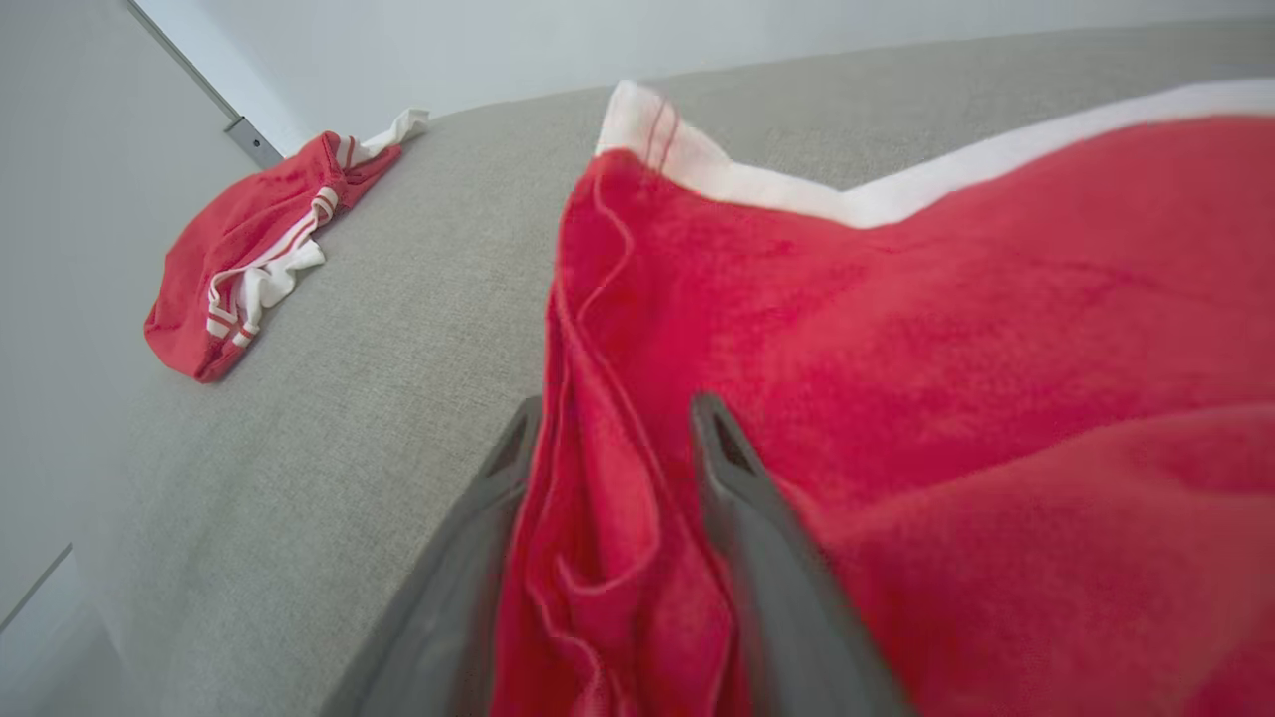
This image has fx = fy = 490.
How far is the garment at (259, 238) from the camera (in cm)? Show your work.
Physical span: about 21.7 cm
Endpoints: (158, 355), (347, 137)
Span in the image = sqrt((347 - 158)^2 + (355 - 137)^2) = 289 px
Distance from the camera = focal length * physical span / span in the image = 490 * 21.7 / 289 = 36.8 cm
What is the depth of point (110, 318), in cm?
77.9
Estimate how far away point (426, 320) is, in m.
0.233
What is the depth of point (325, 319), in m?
0.281
